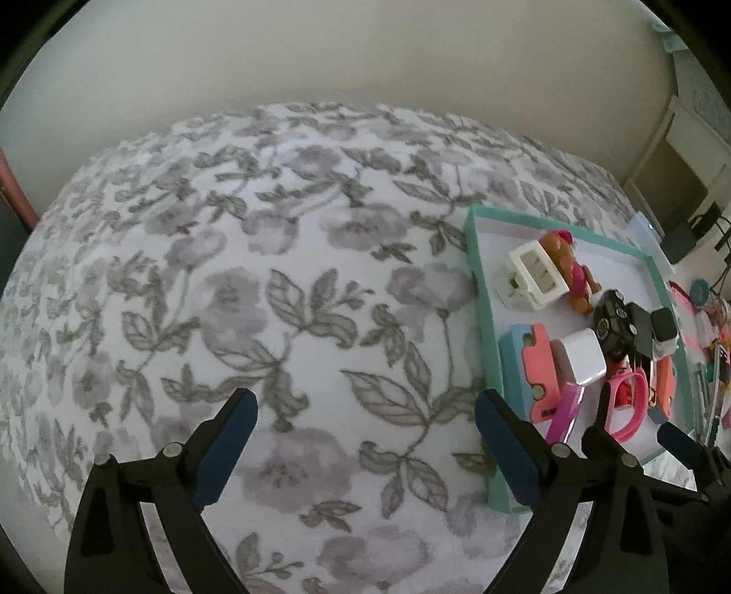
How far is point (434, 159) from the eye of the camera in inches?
11.20

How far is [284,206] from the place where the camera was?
0.247 m

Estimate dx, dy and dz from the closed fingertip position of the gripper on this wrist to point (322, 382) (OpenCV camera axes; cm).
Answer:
(-2.7, 1.0, 4.8)

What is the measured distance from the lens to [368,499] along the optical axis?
0.478 feet

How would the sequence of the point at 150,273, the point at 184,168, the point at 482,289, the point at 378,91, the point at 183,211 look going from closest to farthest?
the point at 482,289
the point at 150,273
the point at 183,211
the point at 184,168
the point at 378,91

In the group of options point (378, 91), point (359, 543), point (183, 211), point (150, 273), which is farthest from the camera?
point (378, 91)

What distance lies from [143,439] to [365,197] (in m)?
0.287

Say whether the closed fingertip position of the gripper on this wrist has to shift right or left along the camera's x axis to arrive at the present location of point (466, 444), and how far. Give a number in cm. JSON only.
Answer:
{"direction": "right", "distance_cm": 6.7}

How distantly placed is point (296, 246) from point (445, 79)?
0.406m

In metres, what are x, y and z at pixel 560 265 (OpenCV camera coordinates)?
(0.159, -0.039, 0.185)

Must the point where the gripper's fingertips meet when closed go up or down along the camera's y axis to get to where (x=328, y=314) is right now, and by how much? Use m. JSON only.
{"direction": "up", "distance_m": 0.035}

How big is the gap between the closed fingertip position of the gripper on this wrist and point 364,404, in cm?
4.8

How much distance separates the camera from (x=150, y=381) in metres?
0.169

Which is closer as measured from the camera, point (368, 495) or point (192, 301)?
point (368, 495)

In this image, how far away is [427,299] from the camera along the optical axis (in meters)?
0.207

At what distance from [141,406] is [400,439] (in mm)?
197

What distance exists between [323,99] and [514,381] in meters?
0.502

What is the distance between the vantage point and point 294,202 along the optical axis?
24.9 cm

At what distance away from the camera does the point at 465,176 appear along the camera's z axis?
0.272 m

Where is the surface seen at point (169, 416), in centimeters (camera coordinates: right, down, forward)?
(-14.2, 7.4, 15.9)

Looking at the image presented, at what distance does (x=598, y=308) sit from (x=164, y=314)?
1.238 ft

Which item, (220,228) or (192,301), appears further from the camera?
(220,228)

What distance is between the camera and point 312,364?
0.602ft

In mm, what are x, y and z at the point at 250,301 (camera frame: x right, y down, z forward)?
(-87, -10, 202)

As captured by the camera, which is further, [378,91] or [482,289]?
[378,91]

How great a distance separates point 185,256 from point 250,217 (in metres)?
0.073

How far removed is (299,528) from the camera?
0.134 meters
